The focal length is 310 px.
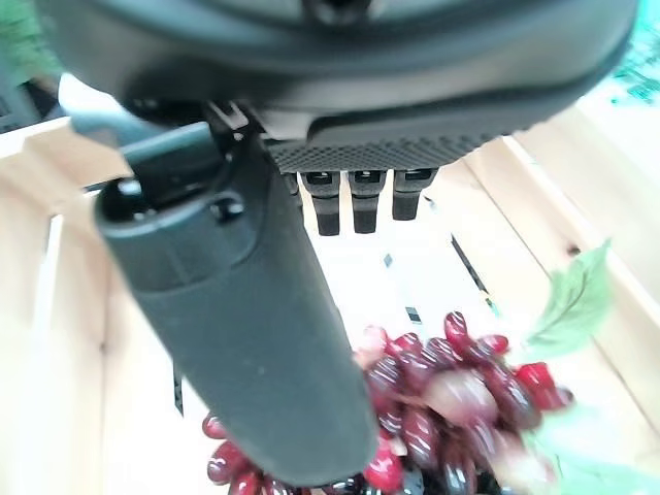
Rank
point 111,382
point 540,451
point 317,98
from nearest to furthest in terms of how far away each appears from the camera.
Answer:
point 317,98
point 540,451
point 111,382

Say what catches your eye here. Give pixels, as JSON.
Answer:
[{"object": "red grapes", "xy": [454, 387]}]

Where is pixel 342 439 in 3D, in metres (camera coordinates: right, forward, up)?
(0.004, 0.091, -0.054)

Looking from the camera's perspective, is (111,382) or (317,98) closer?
(317,98)

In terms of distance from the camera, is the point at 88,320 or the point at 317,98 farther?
the point at 88,320

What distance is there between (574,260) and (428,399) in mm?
149

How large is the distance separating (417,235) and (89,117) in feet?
0.843

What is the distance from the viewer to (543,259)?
239mm

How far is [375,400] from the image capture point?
0.516 ft

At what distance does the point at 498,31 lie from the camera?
0.041 metres

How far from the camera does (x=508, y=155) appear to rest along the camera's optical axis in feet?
0.776

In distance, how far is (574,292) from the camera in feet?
0.700

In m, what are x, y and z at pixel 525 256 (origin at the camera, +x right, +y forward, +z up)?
(0.161, 0.253, 0.000)

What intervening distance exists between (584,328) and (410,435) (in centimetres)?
15.4

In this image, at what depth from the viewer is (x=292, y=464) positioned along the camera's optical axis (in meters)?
0.090

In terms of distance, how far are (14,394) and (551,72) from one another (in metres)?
0.270

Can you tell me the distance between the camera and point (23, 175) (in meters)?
0.208

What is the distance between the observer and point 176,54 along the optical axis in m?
0.042
